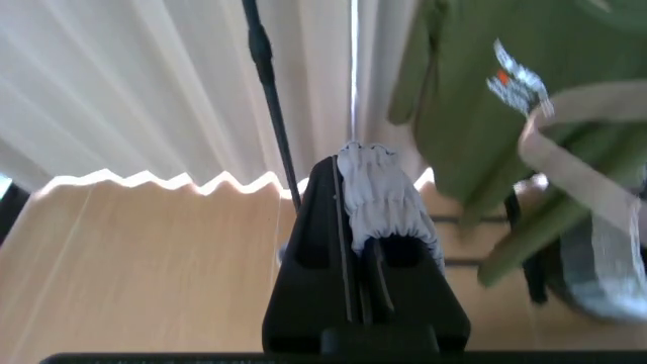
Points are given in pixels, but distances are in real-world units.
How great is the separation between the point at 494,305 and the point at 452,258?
18.9 cm

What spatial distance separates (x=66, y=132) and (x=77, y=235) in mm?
447

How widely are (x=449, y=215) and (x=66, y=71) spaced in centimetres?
125.1

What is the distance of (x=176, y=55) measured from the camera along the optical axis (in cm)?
79.7

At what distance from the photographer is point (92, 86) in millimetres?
913

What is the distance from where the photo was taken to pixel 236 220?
127.9 centimetres

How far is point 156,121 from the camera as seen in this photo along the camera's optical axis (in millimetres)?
1012

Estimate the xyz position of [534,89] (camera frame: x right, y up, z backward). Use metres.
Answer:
(0.306, 0.131, -0.469)

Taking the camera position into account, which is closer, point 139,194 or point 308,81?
point 308,81

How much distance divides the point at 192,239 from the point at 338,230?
4.221ft

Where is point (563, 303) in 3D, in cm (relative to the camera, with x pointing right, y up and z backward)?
(75.3, -38.0, -101.0)

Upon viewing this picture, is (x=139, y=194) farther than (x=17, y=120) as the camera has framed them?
Yes

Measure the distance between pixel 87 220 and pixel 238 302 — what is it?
0.76 metres

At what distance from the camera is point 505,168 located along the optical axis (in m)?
0.57

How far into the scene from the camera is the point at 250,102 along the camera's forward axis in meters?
0.97

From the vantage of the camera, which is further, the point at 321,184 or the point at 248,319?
the point at 248,319

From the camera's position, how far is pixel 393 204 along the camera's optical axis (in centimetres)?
9.2

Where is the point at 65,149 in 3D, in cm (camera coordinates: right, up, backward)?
(-94.0, 11.7, -121.6)

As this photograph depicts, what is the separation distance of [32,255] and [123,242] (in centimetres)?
37.8

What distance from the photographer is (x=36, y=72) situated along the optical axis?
878 mm

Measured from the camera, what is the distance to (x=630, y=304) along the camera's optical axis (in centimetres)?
69.1

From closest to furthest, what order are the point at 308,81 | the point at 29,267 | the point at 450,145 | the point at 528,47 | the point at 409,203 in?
the point at 409,203
the point at 528,47
the point at 450,145
the point at 308,81
the point at 29,267

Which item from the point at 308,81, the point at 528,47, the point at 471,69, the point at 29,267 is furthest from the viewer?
the point at 29,267
